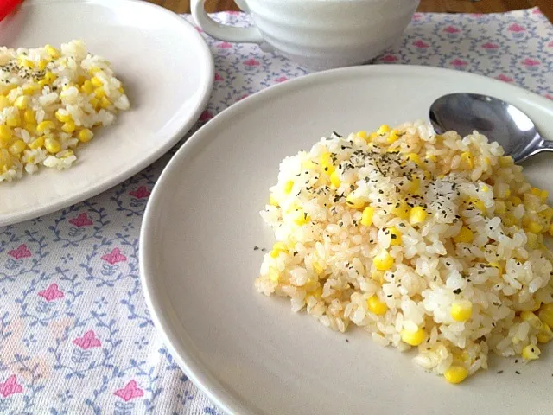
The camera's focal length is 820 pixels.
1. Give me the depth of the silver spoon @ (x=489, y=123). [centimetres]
44.0
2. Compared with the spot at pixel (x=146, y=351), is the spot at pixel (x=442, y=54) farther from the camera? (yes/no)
yes
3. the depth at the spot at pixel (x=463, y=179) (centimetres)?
38.3
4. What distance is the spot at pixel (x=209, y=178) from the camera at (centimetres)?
40.5
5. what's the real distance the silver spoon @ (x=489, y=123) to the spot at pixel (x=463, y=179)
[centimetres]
7.1
